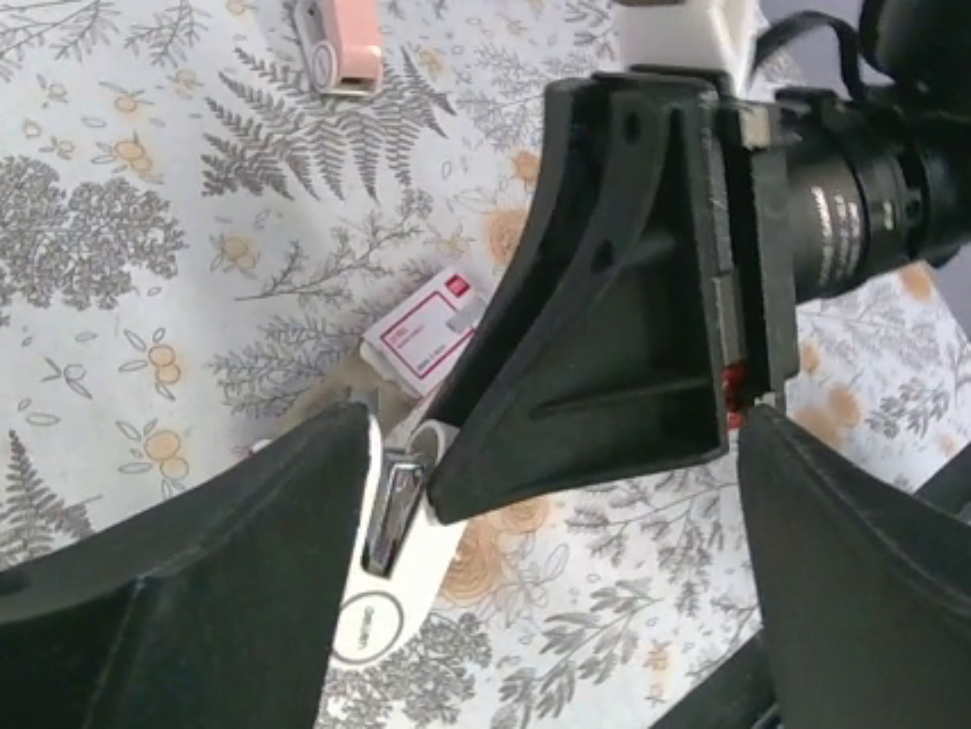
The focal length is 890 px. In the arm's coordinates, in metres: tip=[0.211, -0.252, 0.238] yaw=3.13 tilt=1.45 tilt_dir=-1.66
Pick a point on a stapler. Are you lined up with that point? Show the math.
Stapler: at (379, 541)
Where the gripper would land, going straight down: (195, 644)
Offset right in the image ≈ 0.011 m
Offset up in the image ≈ 0.006 m
Image right, in the arm's axes = (cos(yaw), sin(yaw)) = (cos(3.13), sin(3.13)) = (-1.000, 0.012)
Image up, in the arm's axes = (-sin(yaw), cos(yaw)) = (-0.012, -1.000)
Move = offset right × image right + offset up × image up = 0.011 × (-1.000, 0.012) + 0.006 × (-0.012, -1.000) = (-0.011, -0.006) m
New position = tip + move = (0.211, -0.252) + (-0.011, -0.006) = (0.200, -0.258) m
Distance to move = √((-0.011)² + (-0.006)²) = 0.013 m
Lined up (within 0.02 m)? 0.013 < 0.02, so yes
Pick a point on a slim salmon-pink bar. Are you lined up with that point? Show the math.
Slim salmon-pink bar: at (349, 12)
Where the gripper would land, going straight down: (195, 644)
Offset right in the image ≈ 0.000 m
Offset up in the image ≈ 0.288 m
Image right, in the arm's axes = (cos(yaw), sin(yaw)) = (cos(3.13), sin(3.13)) = (-1.000, 0.012)
Image up, in the arm's axes = (-sin(yaw), cos(yaw)) = (-0.012, -1.000)
Move = offset right × image right + offset up × image up = 0.000 × (-1.000, 0.012) + 0.288 × (-0.012, -1.000) = (-0.003, -0.288) m
New position = tip + move = (0.211, -0.252) + (-0.003, -0.288) = (0.208, -0.540) m
Distance to move = √((-0.003)² + (-0.288)²) = 0.288 m
Lined up (within 0.02 m)? 0.288 ≥ 0.02, so no
